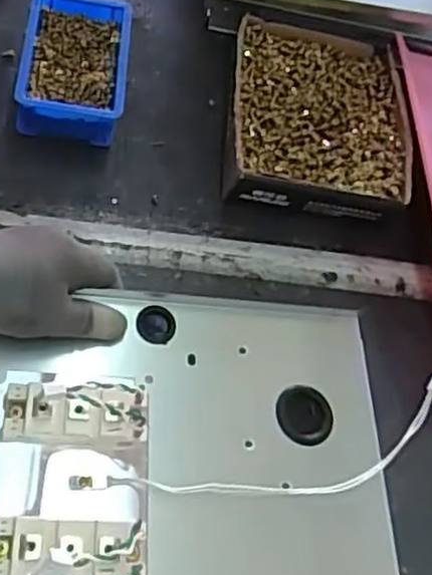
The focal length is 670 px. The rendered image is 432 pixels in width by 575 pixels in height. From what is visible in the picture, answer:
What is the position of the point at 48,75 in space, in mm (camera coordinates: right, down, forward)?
(-161, -205, 619)

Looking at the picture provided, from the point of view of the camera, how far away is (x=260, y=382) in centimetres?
52.3

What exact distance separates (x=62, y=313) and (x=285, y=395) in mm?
181

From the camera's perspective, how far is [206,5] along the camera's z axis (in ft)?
2.326

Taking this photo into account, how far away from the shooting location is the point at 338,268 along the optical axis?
2.164ft

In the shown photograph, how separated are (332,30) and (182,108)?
0.661 ft

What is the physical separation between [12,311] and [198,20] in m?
0.455

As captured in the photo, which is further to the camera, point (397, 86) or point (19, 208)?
point (397, 86)

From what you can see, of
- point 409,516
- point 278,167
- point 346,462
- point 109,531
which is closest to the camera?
point 109,531

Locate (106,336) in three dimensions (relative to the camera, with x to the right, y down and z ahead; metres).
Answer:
(-0.079, 0.035, 0.485)

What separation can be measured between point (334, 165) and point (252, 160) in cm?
8.3

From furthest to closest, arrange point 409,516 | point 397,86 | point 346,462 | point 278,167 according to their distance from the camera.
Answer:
1. point 397,86
2. point 278,167
3. point 409,516
4. point 346,462

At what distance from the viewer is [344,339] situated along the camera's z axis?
553mm

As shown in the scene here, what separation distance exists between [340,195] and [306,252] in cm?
6.3

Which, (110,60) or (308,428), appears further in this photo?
(110,60)

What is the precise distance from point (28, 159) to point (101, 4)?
181 mm

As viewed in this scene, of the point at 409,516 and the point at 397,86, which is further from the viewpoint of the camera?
the point at 397,86

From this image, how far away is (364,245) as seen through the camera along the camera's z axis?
2.205ft

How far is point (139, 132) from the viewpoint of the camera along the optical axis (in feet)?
2.148

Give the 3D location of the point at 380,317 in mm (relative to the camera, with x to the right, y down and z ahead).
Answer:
(150, 25, 648)

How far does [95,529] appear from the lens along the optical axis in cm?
42.2

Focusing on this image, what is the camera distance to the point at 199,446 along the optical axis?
49.1cm

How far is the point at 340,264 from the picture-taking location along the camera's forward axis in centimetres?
66.2
